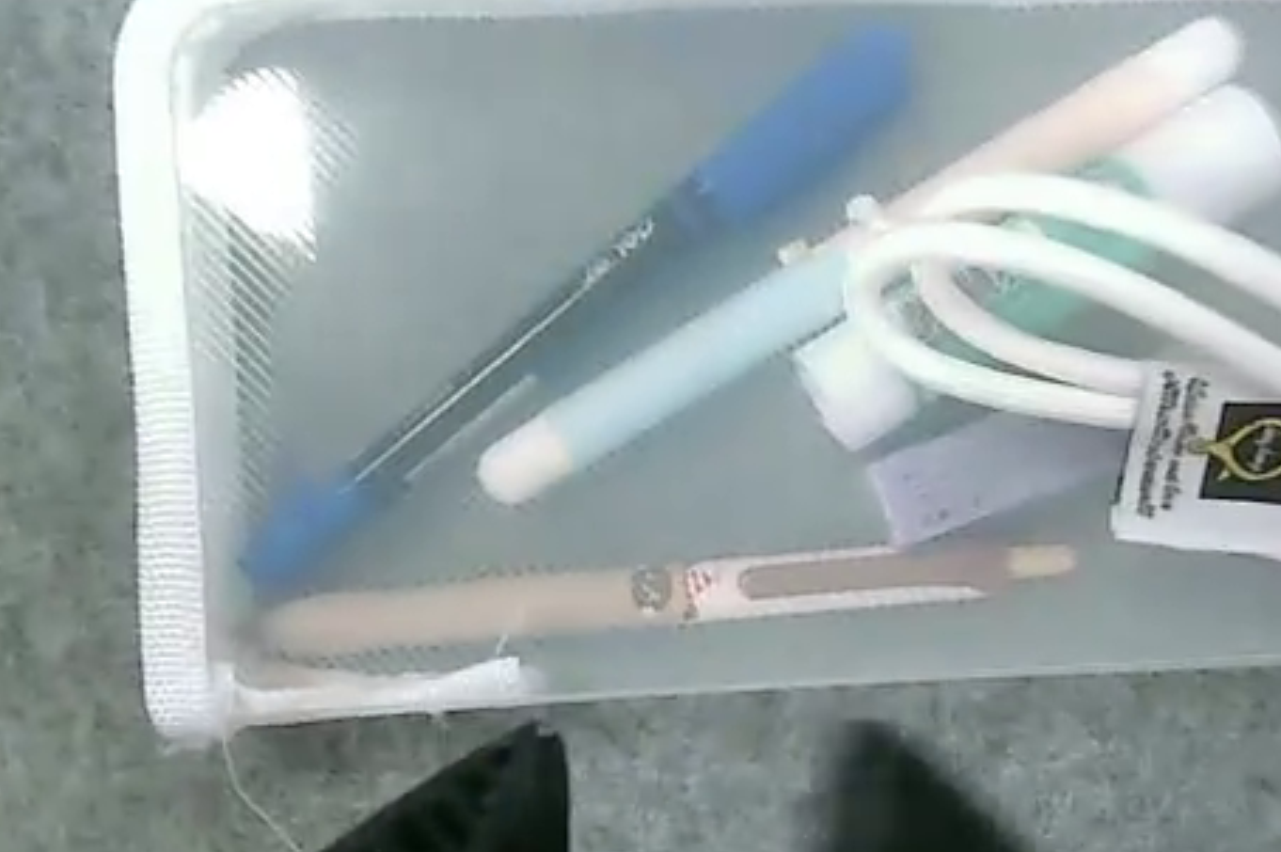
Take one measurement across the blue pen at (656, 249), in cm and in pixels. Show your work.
True size: about 14.6 cm
Endpoints: (251, 578), (909, 45)
Size in the image = sqrt((909 - 251)^2 + (578 - 45)^2) = 847 px
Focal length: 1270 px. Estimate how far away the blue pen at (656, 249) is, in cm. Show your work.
Distance = focal length * true size / size in the image = 1270 * 14.6 / 847 = 21.9 cm
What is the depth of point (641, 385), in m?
0.222
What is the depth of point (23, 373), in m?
0.220
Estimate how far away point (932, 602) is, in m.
0.227
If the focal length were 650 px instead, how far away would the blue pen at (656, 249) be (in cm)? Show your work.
Distance = focal length * true size / size in the image = 650 * 14.6 / 847 = 11.2 cm
